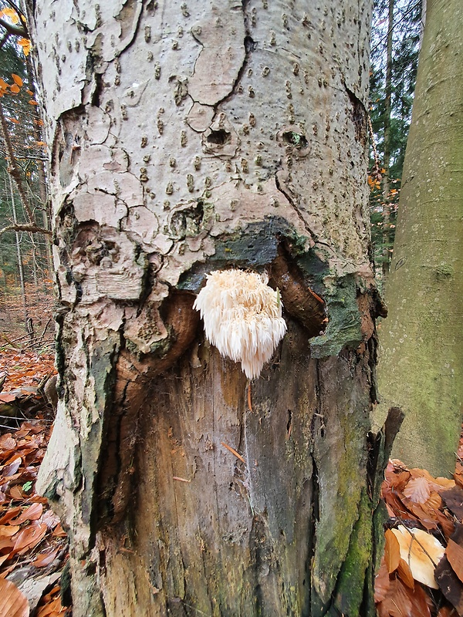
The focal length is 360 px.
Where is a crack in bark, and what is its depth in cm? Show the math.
Pixel: (295, 208)
Opposite edges: (275, 174), (326, 245)
Apparent span = sqrt((326 - 275)^2 + (245 - 174)^2) = 87 px
Physical span ≈ 11.9 cm
Depth = focal length * physical span / apparent span = 360 * 11.9 / 87 = 49.2 cm
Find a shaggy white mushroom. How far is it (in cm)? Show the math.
Pixel: (241, 317)
Opposite edges: (220, 270), (263, 365)
Apparent span = sqrt((263 - 220)^2 + (365 - 270)^2) = 104 px
Physical span ≈ 13.1 cm
Depth = focal length * physical span / apparent span = 360 * 13.1 / 104 = 45.3 cm
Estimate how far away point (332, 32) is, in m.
0.52
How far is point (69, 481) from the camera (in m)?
0.56
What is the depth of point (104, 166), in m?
0.50
